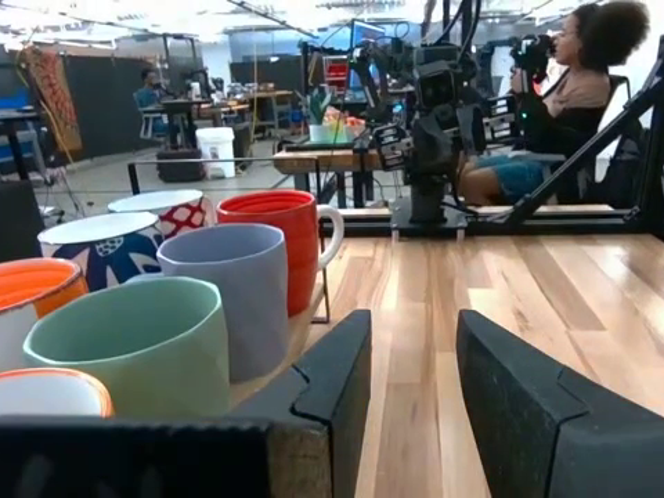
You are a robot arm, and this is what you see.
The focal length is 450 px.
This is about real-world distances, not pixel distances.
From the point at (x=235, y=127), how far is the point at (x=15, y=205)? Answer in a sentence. In the real scene, the point at (x=235, y=127) and the point at (x=15, y=205) are separated by 231 centimeters, point to point.
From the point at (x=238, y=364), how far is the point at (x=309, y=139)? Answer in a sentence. In the real scene, the point at (x=238, y=364) and the point at (x=309, y=139) are separated by 197 centimeters, point to point.
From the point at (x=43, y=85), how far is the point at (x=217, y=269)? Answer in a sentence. In the real scene, the point at (x=43, y=85) and the point at (x=217, y=269) are separated by 563 centimeters, point to point.
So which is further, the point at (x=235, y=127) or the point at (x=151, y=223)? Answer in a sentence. From the camera's viewpoint, the farther of the point at (x=235, y=127) and the point at (x=151, y=223) is the point at (x=235, y=127).
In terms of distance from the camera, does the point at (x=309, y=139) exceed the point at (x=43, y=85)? No.
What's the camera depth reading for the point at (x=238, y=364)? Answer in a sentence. In camera coordinates, the point at (x=238, y=364) has a depth of 33 centimeters.
